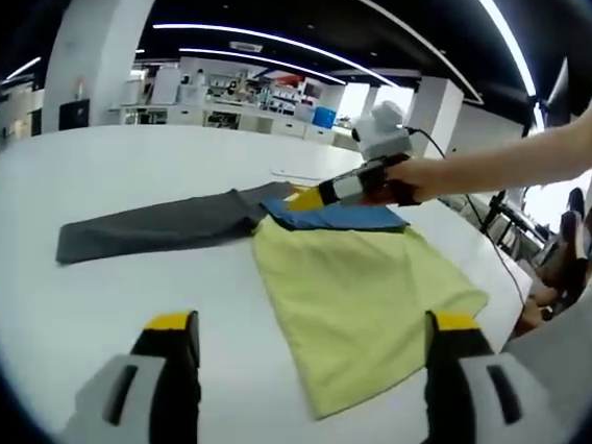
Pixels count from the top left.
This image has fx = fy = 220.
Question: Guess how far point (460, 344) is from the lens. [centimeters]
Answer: 6.2

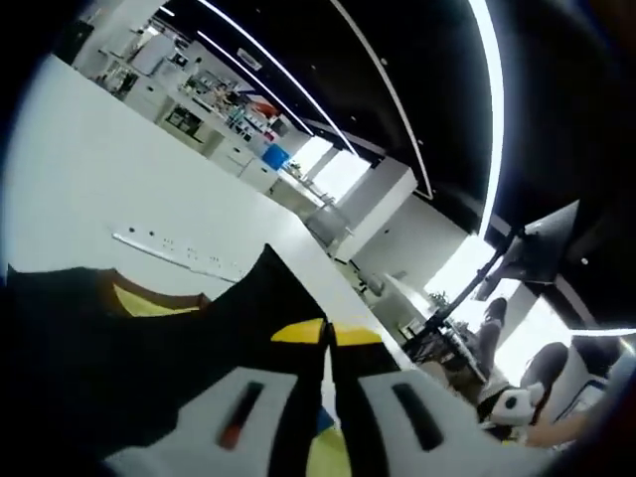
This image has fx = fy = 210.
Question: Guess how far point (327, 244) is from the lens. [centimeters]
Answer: 276.3

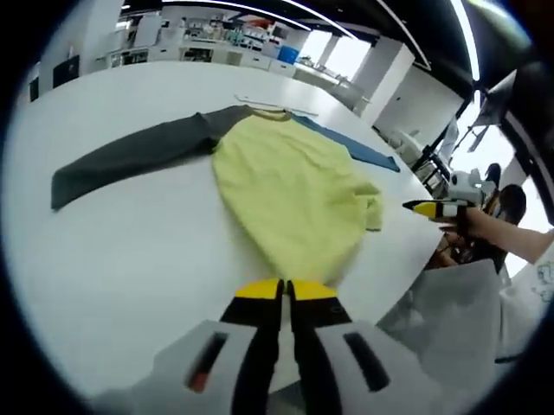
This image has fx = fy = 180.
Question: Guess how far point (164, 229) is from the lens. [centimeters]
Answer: 16.6

